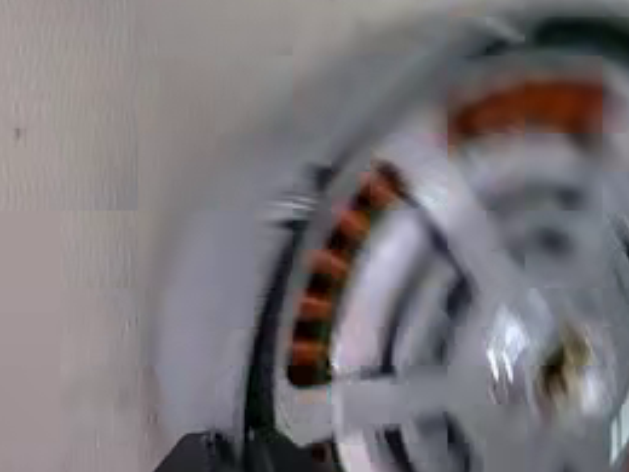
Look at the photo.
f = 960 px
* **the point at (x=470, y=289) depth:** 0.12 metres
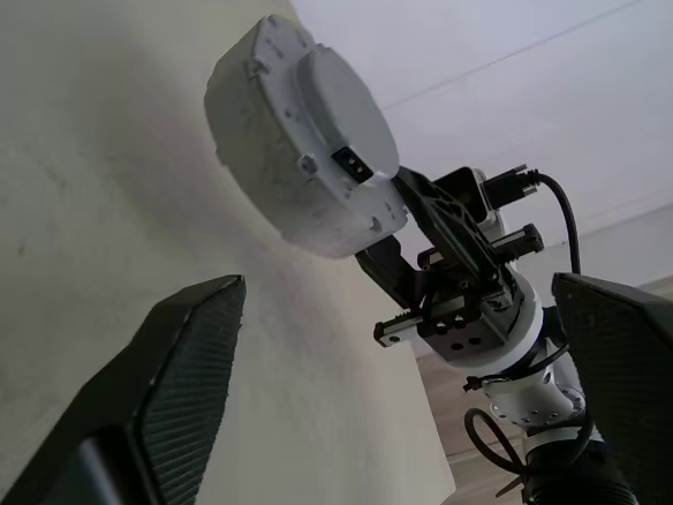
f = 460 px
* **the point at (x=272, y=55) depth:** 0.15 metres
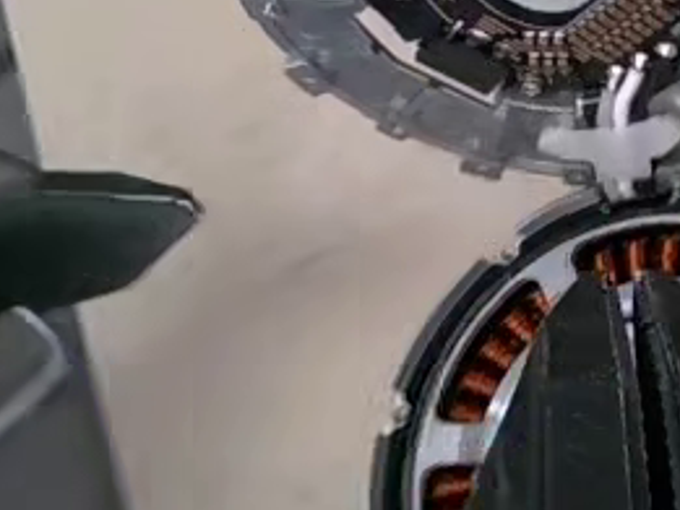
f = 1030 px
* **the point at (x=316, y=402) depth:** 0.23 metres
